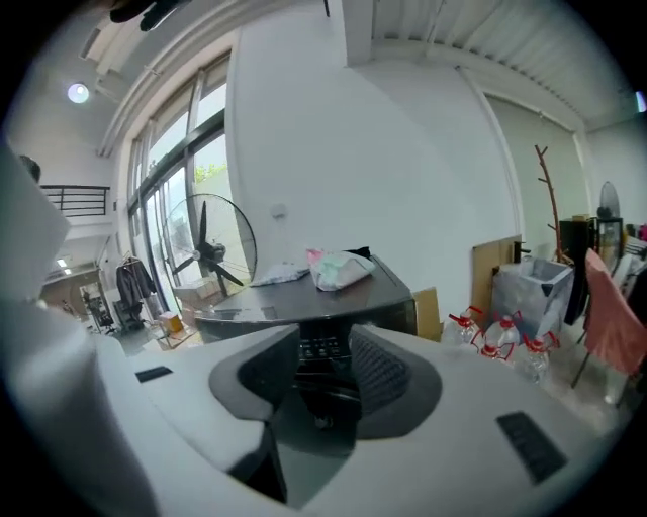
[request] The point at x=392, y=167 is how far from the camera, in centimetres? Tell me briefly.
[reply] I'd say 109.1 centimeters.
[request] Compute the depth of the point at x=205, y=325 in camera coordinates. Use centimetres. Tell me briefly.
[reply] Somewhere near 41.1 centimeters.
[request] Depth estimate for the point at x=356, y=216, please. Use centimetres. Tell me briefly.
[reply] Its depth is about 120.5 centimeters.
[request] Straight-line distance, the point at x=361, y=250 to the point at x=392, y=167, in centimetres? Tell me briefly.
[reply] About 80.0 centimeters apart.
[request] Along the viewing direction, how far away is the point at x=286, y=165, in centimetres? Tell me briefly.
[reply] I'd estimate 120.1 centimeters.
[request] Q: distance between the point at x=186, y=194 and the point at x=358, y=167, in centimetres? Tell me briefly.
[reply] Just about 245.7 centimeters.
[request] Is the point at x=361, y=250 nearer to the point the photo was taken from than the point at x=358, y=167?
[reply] Yes
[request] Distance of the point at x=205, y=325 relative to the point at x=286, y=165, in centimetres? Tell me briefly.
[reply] Approximately 129.2 centimeters.
